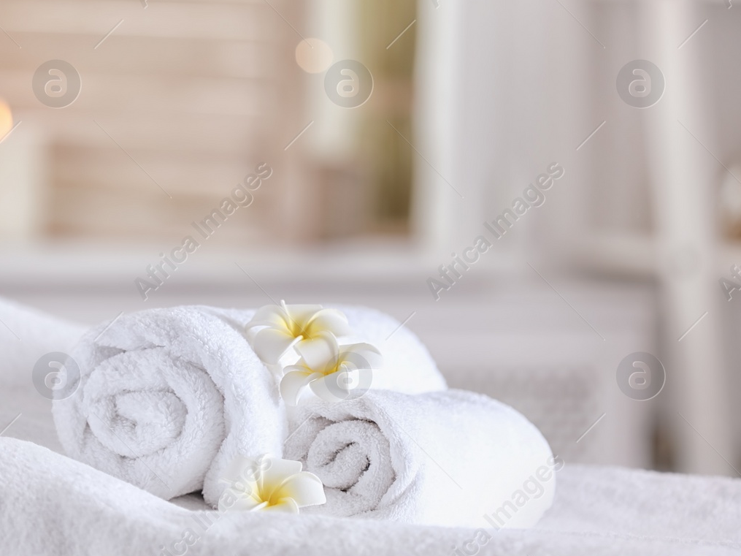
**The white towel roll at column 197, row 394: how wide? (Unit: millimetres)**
The physical width of the white towel roll at column 197, row 394 comes out to 116 millimetres.

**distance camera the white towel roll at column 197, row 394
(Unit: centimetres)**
The depth of the white towel roll at column 197, row 394 is 94.8 centimetres.

